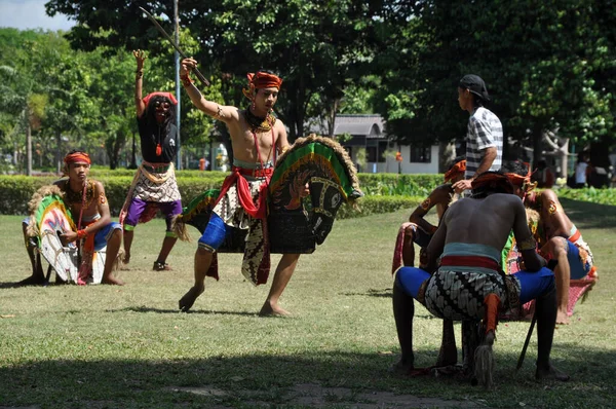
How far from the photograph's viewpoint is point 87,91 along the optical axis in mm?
49125

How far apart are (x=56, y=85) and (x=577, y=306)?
4088 centimetres

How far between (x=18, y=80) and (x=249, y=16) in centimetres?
1697

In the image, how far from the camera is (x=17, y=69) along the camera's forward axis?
46.2 meters

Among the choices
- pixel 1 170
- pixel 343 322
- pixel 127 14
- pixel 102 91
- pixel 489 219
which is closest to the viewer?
pixel 489 219

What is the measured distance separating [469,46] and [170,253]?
50.4ft

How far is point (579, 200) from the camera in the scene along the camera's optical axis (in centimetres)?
2358

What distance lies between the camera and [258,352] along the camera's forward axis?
664 centimetres

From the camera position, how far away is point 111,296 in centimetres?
979

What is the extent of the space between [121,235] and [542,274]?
238 inches

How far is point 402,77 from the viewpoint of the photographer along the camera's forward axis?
99.0 ft

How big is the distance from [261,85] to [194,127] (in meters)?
31.9

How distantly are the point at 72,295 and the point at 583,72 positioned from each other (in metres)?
19.2

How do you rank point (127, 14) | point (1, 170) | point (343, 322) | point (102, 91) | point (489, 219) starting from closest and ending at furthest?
point (489, 219) < point (343, 322) < point (127, 14) < point (1, 170) < point (102, 91)

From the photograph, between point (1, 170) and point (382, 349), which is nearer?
point (382, 349)

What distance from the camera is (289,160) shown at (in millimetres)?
8375

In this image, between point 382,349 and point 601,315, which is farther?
point 601,315

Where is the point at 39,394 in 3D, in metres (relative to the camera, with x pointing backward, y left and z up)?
(-5.21, 1.38, -0.97)

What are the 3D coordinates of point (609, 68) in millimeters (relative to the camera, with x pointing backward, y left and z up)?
(-26781, -7966, 3596)

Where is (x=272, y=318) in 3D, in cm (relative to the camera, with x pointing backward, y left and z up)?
(-840, 29, -94)

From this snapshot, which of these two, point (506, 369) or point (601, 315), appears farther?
point (601, 315)

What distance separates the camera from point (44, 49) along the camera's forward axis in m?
47.1

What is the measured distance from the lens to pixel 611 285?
476 inches
